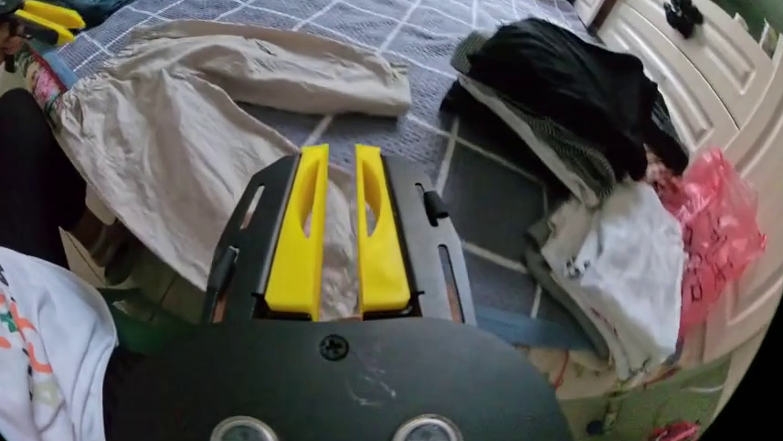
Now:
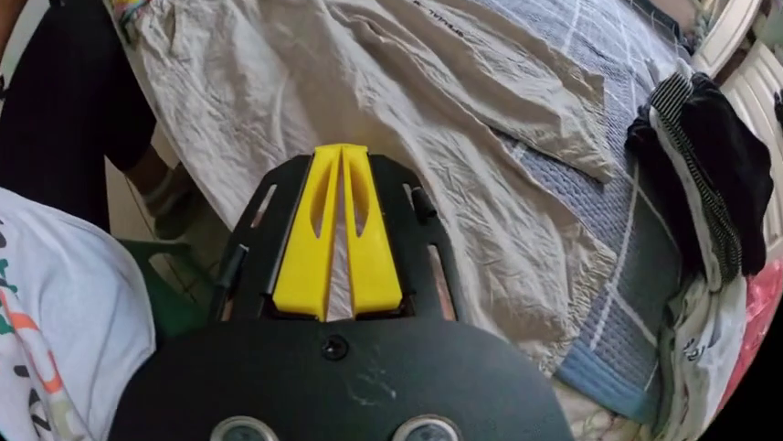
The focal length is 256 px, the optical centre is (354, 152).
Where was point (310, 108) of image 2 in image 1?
[163, 150]
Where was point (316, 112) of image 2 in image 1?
[166, 151]
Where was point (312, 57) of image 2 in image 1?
[162, 117]
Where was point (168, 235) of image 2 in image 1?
[116, 281]
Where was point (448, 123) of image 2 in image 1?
[248, 136]
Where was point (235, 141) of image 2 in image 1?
[126, 180]
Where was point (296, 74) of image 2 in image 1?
[154, 131]
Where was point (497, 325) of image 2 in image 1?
hidden
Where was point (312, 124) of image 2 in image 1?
[165, 159]
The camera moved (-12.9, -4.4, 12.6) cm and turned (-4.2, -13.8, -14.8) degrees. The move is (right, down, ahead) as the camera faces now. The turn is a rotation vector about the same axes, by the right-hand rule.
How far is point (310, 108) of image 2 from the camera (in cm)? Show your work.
In image 1: (163, 150)
Lens distortion: too large to triangulate
Depth by eye ≈ 20.2 cm
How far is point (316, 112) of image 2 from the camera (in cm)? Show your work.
In image 1: (166, 151)
Lens distortion: too large to triangulate
Depth by eye ≈ 20.0 cm
